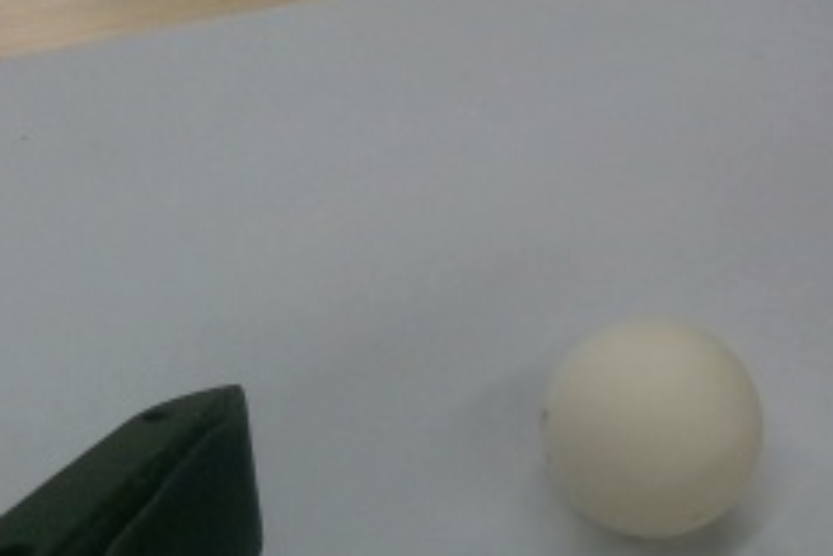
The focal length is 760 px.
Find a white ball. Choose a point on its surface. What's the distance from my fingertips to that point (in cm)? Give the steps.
Where the fingertips would meet: at (593, 418), depth ≈ 11.4 cm
White ball: at (656, 400), depth ≈ 12.5 cm
Forward = object depth - fingertip depth = 12.5 - 11.4 = 1.1 cm
Right of the fingertips ≈ 1.1 cm
Down from the fingertips ≈ -0.2 cm
Total distance = √(forward² + right² + down²) = √(1.1² + 1.1² + (-0.2)²) = 1.6 cm
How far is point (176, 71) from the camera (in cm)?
24.3
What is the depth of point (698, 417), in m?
0.12
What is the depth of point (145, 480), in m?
0.06
